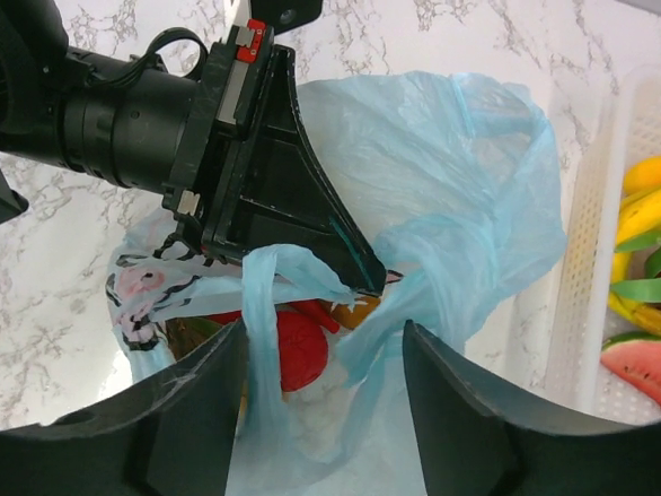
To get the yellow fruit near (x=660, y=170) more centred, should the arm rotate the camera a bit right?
yes

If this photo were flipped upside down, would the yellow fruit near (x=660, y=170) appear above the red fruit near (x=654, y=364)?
no

